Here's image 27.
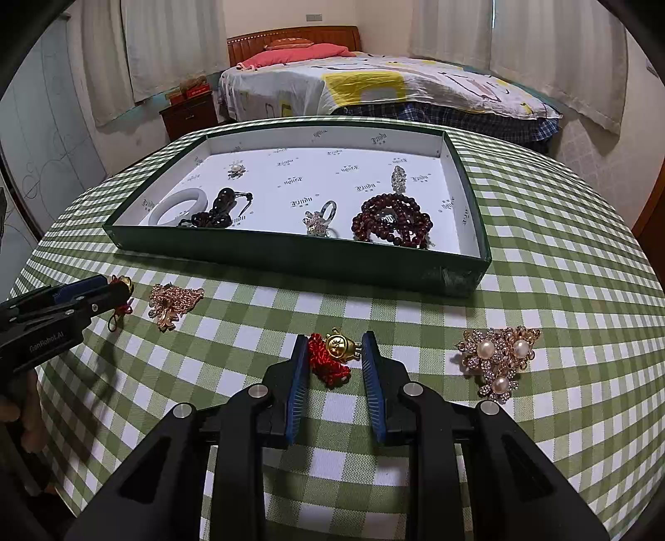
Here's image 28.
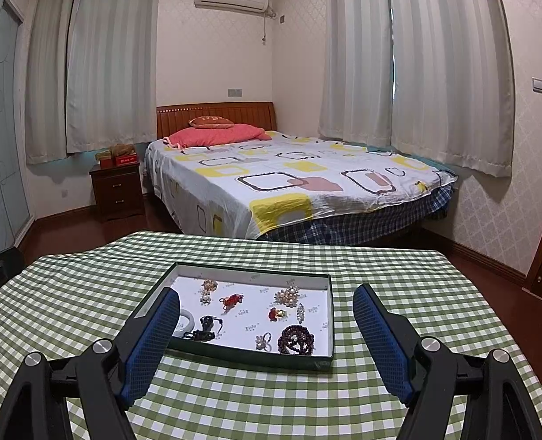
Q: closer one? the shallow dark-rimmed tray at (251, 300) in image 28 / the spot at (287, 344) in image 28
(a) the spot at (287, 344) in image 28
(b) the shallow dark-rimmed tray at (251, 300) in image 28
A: a
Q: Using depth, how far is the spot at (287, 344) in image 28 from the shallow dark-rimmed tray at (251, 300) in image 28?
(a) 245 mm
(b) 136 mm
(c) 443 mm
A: b
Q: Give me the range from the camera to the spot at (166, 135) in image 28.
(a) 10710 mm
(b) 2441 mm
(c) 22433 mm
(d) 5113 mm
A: b
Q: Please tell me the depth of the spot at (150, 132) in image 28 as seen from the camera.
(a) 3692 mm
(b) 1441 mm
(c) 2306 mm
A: c
